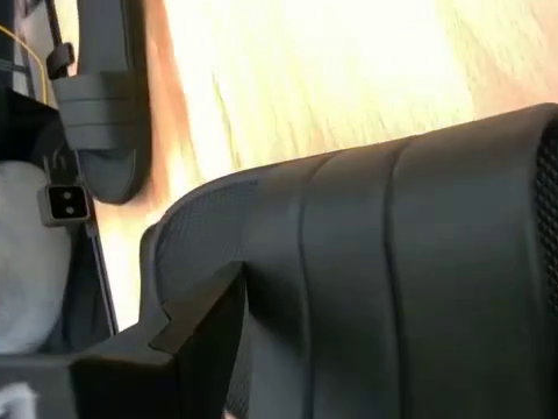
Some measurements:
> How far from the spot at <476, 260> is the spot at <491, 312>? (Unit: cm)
approximately 1.1 cm
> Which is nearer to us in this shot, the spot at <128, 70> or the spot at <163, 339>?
the spot at <163, 339>
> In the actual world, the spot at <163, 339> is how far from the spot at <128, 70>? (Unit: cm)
approximately 39.0 cm
